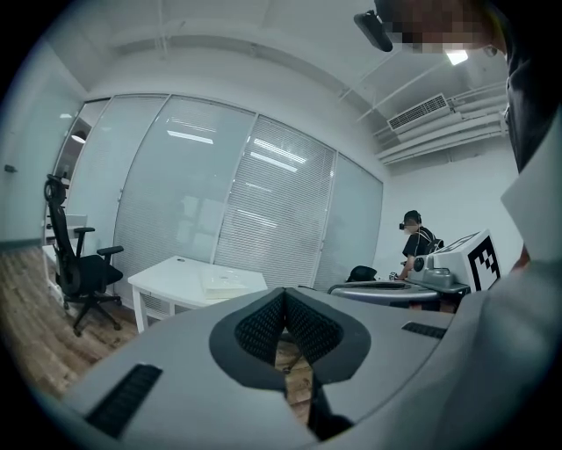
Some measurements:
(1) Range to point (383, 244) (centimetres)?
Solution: 170.9 cm
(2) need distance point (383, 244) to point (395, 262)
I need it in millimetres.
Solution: 319 mm
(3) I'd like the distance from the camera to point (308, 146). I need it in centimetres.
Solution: 138.9 cm
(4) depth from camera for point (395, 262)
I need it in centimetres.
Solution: 150.3 cm
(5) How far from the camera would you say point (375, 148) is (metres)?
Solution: 1.810 m
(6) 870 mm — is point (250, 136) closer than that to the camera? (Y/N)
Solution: N
